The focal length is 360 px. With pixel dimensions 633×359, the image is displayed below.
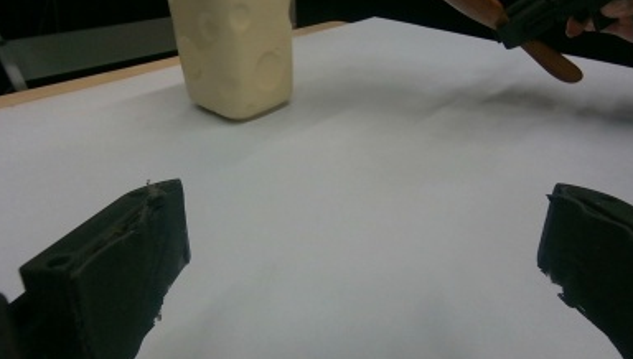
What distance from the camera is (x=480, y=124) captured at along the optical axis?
33.3 cm

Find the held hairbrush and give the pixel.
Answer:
(549, 58)

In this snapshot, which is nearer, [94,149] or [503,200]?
[503,200]

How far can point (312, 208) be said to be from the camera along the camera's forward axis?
232 mm

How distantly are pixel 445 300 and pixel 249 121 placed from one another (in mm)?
230

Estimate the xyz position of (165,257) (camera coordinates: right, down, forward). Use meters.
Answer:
(-0.033, 0.017, 0.081)

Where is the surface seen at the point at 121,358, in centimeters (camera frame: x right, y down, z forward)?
(-3.6, 3.3, 6.7)

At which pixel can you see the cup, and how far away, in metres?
(231, 46), 0.283 metres

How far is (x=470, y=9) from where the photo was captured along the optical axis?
0.29 metres

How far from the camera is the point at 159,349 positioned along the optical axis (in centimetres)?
15.5

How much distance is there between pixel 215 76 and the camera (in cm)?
30.3

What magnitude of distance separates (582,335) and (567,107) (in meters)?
0.29

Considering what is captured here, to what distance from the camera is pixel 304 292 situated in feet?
0.59

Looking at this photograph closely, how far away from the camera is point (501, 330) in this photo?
6.40 inches

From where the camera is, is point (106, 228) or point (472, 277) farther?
point (472, 277)

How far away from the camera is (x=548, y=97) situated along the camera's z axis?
389 millimetres

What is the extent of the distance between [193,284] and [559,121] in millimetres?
358

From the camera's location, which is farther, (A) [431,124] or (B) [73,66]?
(B) [73,66]

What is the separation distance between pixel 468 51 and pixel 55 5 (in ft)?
5.25
